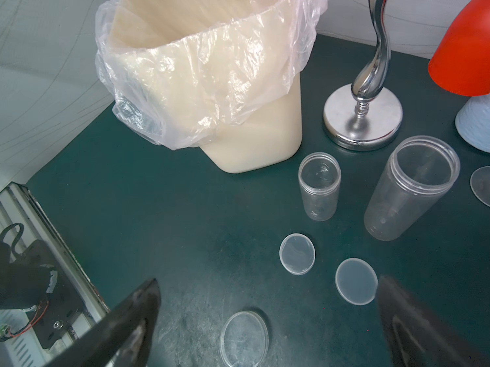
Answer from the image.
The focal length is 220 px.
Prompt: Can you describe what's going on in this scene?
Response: A dark green tabletop holds a lined cream bin, two open clear containers and several round, lid-like discs. A shiny metal stand with a round base is near the back, with a bright orange-red object at the right edge. Dark, blurry gripper fingers show at the bottom of the view.

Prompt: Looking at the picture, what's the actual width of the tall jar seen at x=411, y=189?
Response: 62 millimetres

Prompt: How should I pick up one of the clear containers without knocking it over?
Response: Grip it gently around the middle of its sides and lift it straight up.

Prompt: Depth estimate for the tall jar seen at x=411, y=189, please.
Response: 212 millimetres

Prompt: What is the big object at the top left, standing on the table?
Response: A cream bin with a clear plastic liner

